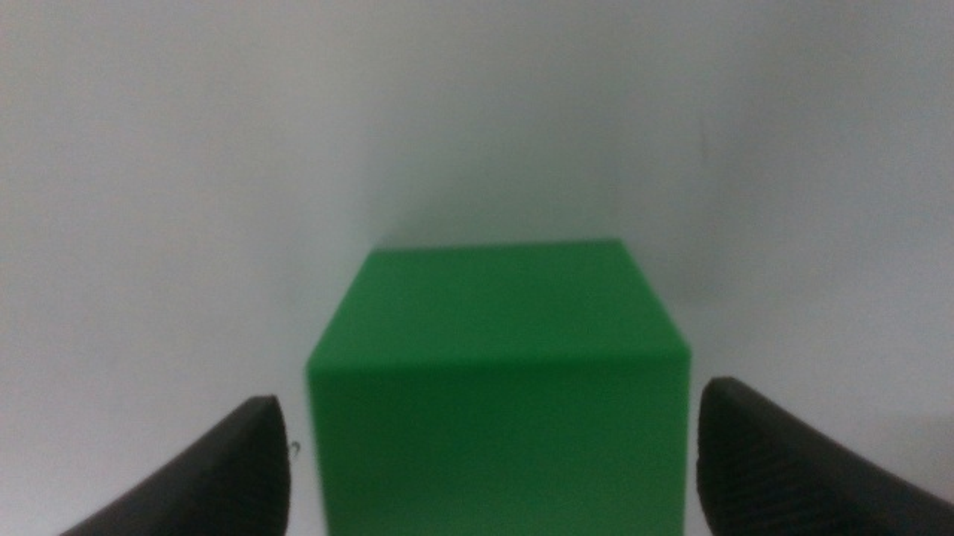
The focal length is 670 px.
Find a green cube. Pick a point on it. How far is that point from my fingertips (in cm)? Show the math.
Where the fingertips would meet: at (505, 433), depth ~ 11.9 cm
Green cube: at (498, 365), depth ~ 9.5 cm
Ahead = object depth - fingertip depth = 9.5 - 11.9 = -2.4 cm
Right of the fingertips ~ -0.2 cm
Down from the fingertips ~ -1.5 cm
Distance = sqrt(ahead**2 + right**2 + down**2) = sqrt((-2.4)**2 + (-0.2)**2 + (-1.5)**2) = 2.8 cm
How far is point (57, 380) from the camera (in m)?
0.137
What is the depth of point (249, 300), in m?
0.131
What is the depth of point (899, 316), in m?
0.130
